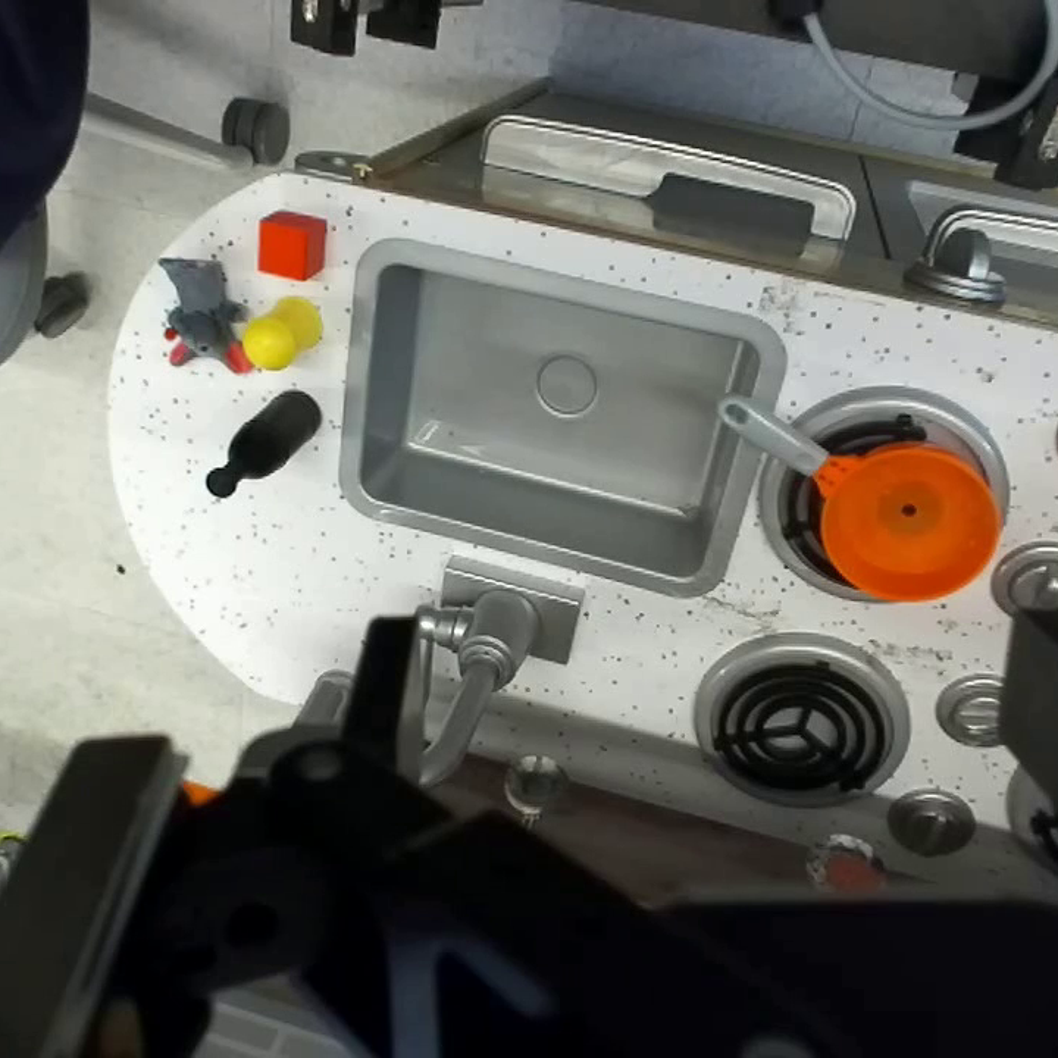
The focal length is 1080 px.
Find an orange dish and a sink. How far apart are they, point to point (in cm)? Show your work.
Orange dish: at (897, 513), depth ≈ 59.3 cm
Sink: at (538, 415), depth ≈ 71.3 cm
Offset across the image ≈ 20.8 cm
Depth offset = 71.3 − 59.3 = 12.0 cm
Distance = √(offset across the image² + depth offset²) = √(20.8² + 12.0²) = 24.0 cm
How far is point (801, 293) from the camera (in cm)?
57.4
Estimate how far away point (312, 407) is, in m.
0.663
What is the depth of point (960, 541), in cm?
57.8
